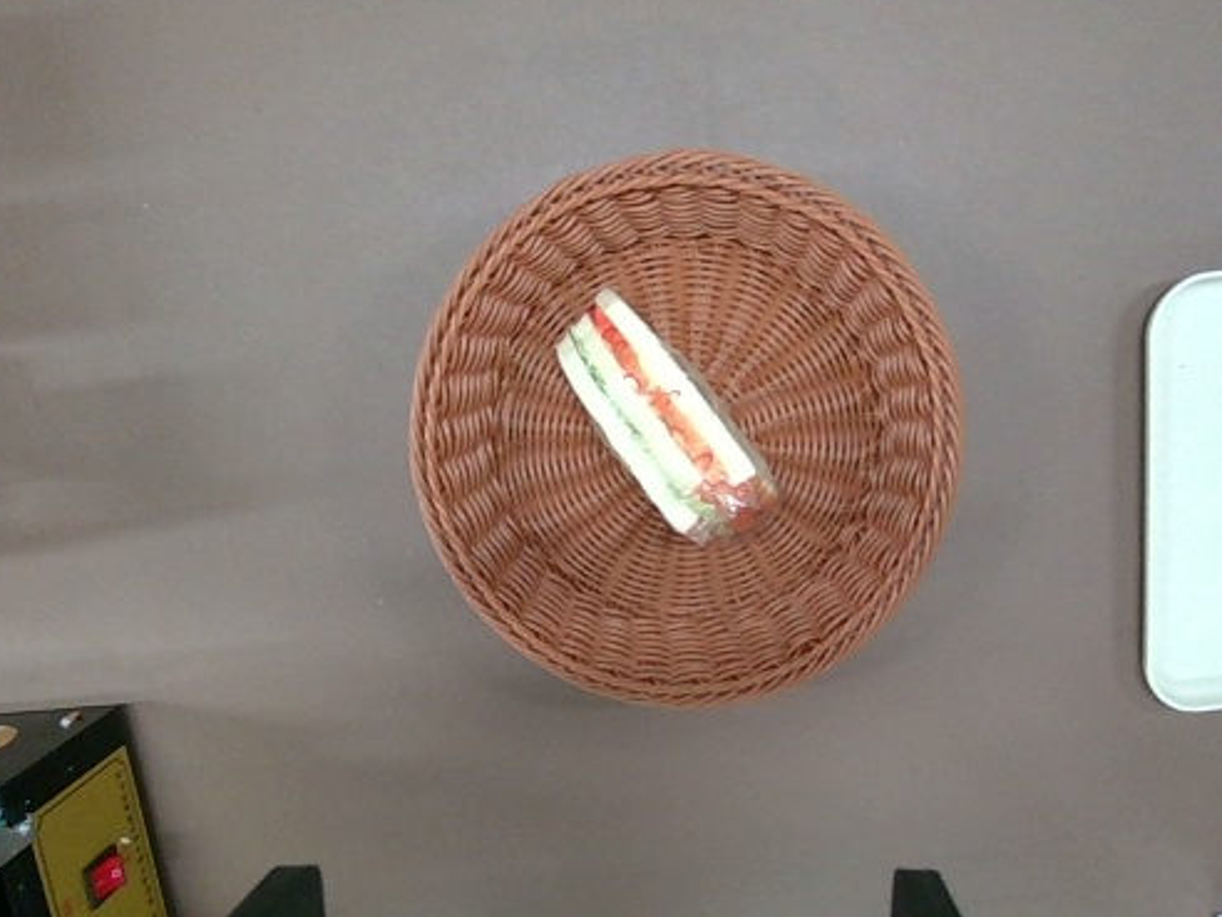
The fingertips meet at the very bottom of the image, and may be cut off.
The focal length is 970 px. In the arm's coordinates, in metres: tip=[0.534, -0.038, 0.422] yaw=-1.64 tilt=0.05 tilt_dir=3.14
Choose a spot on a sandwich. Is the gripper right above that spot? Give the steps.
Sandwich: at (659, 418)
Spot straight below the gripper: (659, 517)
Offset right in the image: about 0.003 m
Offset up in the image: about 0.061 m
Image right, in the arm's axes = (cos(yaw), sin(yaw)) = (cos(-1.64), sin(-1.64)) = (-0.069, -0.998)
Image up, in the arm's axes = (-sin(yaw), cos(yaw)) = (0.998, -0.069)
Move = offset right * image right + offset up * image up = 0.003 * (-0.069, -0.998) + 0.061 * (0.998, -0.069) = (0.061, -0.007) m
Target = tip + move = (0.534, -0.038) + (0.061, -0.007) = (0.595, -0.045) m
Distance to move = sqrt(0.061^2 + (-0.007)^2) = 0.061 m
Lined up (within 0.02 m)? 0.061 >= 0.02, so no
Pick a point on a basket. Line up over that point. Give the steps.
Basket: at (483, 525)
Spot straight below the gripper: (659, 517)
Offset right in the image: about -0.098 m
Offset up in the image: about 0.000 m
Image right, in the arm's axes = (cos(yaw), sin(yaw)) = (cos(-1.64), sin(-1.64)) = (-0.069, -0.998)
Image up, in the arm's axes = (-sin(yaw), cos(yaw)) = (0.998, -0.069)
Move = offset right * image right + offset up * image up = -0.098 * (-0.069, -0.998) + 0.000 * (0.998, -0.069) = (0.007, 0.098) m
Target = tip + move = (0.534, -0.038) + (0.007, 0.098) = (0.541, 0.060) m
Distance to move = sqrt(0.007^2 + 0.098^2) = 0.098 m
Lined up to begin with (within 0.02 m)? 0.098 >= 0.02, so no
